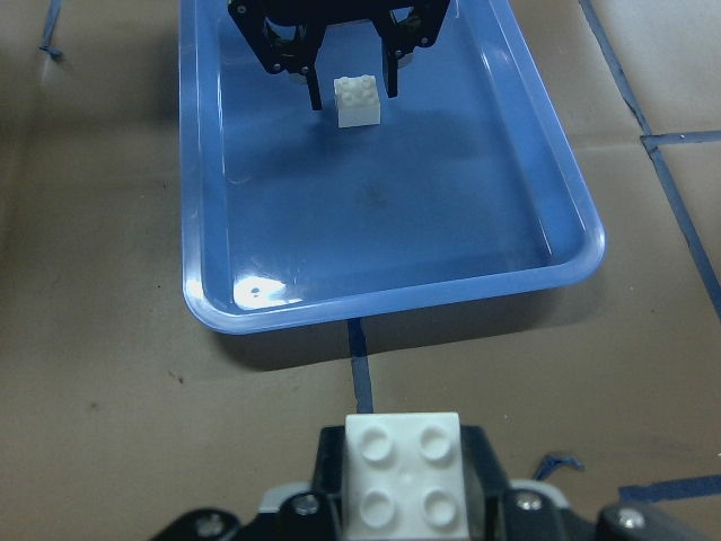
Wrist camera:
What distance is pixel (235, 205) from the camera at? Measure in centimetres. 37.8 cm
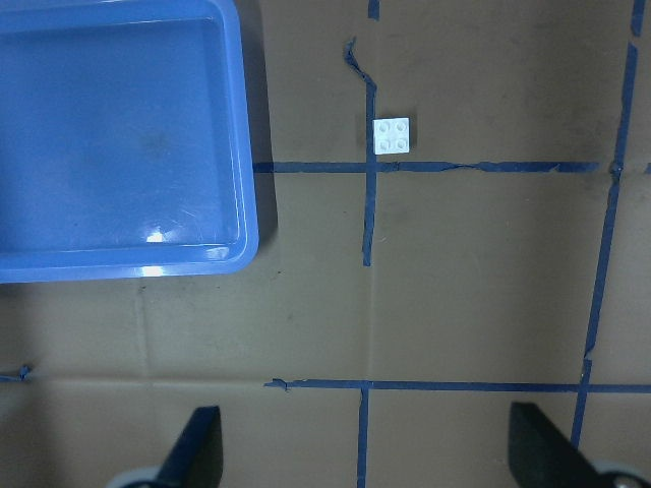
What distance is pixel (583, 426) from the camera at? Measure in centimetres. 53.1 cm
